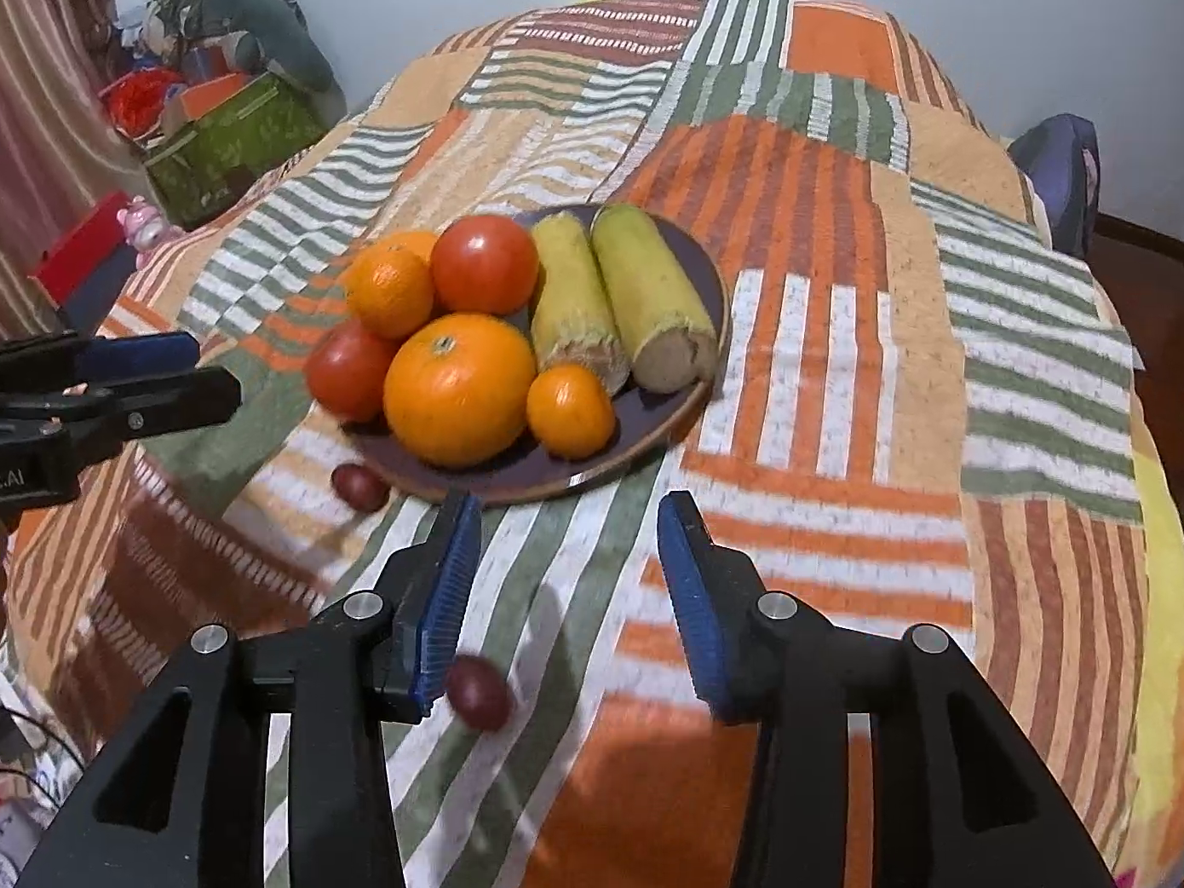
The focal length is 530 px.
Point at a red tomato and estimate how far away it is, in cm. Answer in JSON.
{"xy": [483, 262], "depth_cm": 20.8}
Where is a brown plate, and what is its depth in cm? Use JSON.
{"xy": [525, 474], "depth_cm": 19.6}
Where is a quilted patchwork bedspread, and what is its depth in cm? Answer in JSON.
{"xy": [922, 439], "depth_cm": 17.6}
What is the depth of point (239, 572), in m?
0.19
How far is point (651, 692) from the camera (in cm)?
13.5
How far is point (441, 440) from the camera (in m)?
0.19
